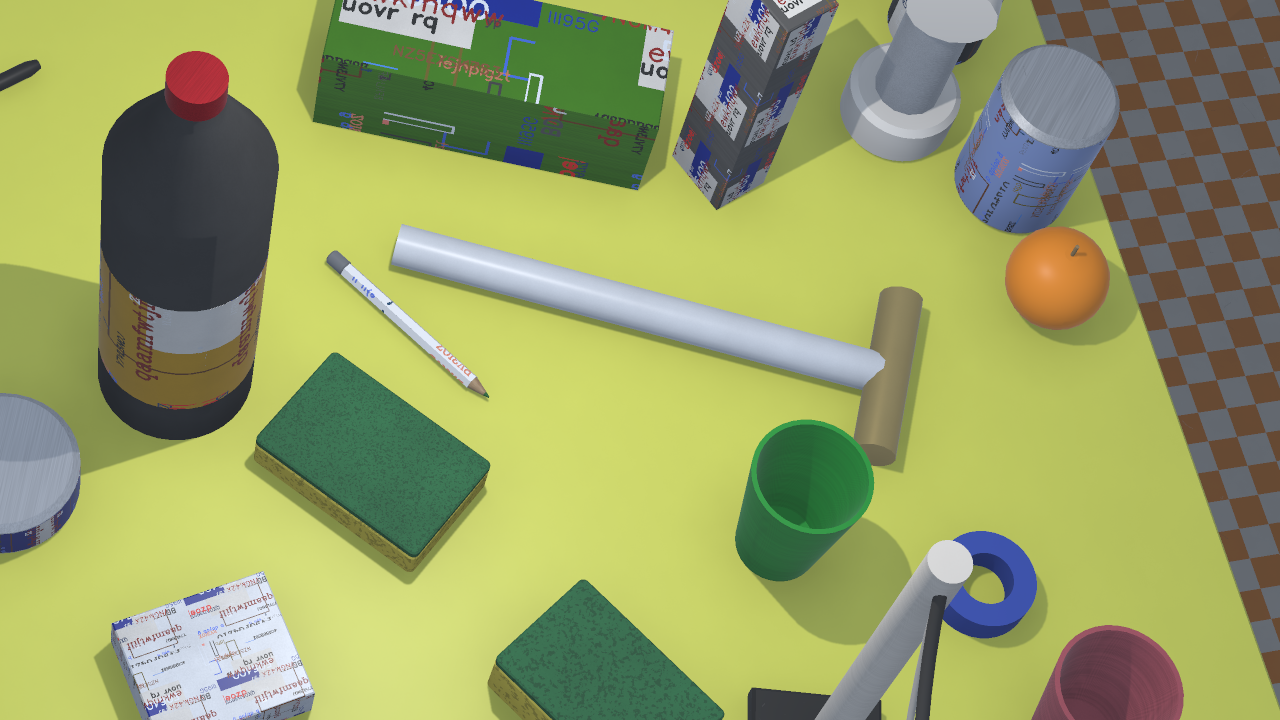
> how far is the can at x=1036, y=138 from the box at x=214, y=657 in real life
No need to be exact.
About 0.6 m
> How far is the surface at x=918, y=323 away from the bottle at x=183, y=252? No need to be exact.
About 0.5 m
> Between the surface at x=904, y=395 and the surface at x=719, y=48, how far is it? No need to be exact.
About 0.2 m
> What's the distance from my viewpoint to the surface at x=644, y=139? No need to be exact.
About 1.7 m
> More than 2 m between the camera and the can at x=1036, y=138? (Y/N)
N
> Please tell me the depth of the box at x=214, y=657 as seen from the camera. No need to be exact.
About 1.5 m
> Kindly provide the distance between the surface at x=1051, y=25 and the surface at x=1265, y=398. No need to be exact.
About 0.4 m
